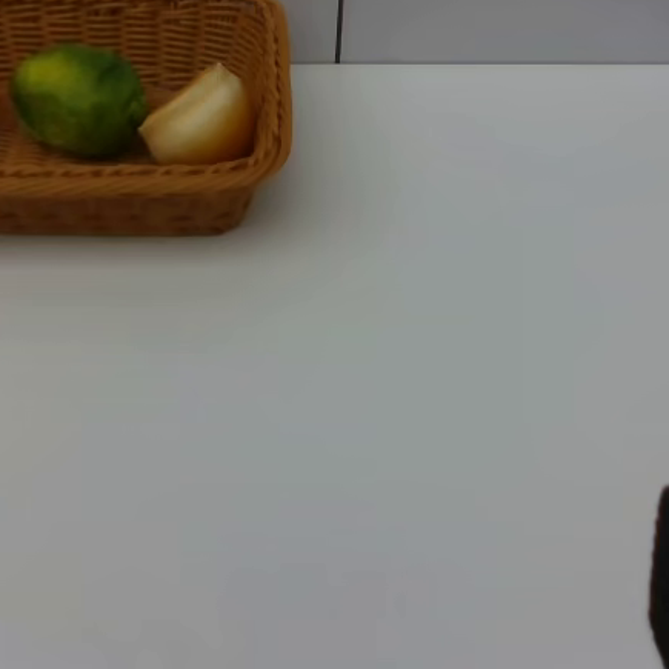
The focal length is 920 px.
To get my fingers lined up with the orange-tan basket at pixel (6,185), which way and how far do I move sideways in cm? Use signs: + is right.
-14.3

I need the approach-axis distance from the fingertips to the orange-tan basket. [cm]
36.9

